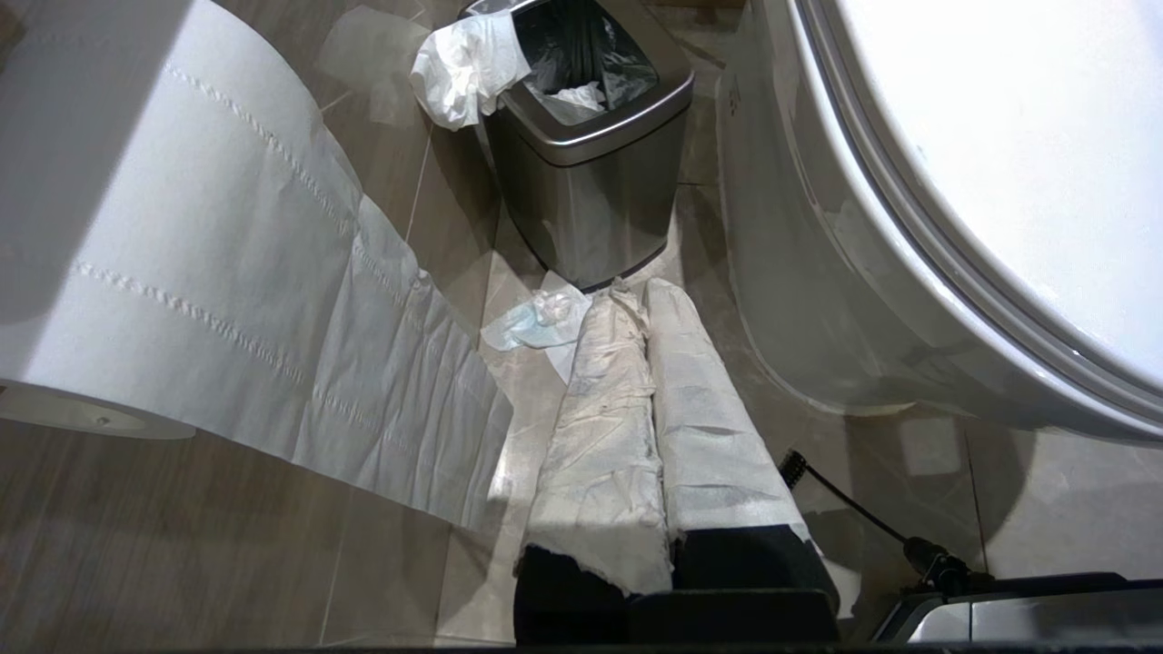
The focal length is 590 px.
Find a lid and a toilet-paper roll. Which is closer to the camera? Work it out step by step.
Lid: at (1007, 89), depth ≈ 33.6 cm
Toilet-paper roll: at (223, 305), depth ≈ 14.4 cm
Comparison: 14.4 < 33.6
Closer: toilet-paper roll
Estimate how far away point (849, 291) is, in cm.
45.7
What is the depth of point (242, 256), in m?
0.15
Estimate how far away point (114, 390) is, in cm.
11.6
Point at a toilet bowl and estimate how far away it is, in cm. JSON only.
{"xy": [942, 142], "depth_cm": 32.3}
